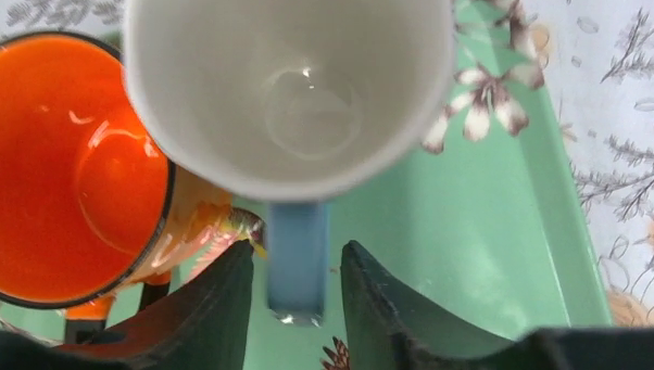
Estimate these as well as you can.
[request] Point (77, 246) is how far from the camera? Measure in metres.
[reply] 0.197
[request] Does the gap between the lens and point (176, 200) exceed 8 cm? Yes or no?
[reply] Yes
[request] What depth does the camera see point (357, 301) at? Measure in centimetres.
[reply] 11.0
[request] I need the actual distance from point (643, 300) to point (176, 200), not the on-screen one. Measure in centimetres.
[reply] 20.9
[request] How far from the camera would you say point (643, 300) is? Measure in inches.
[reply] 8.6
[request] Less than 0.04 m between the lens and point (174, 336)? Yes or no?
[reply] No
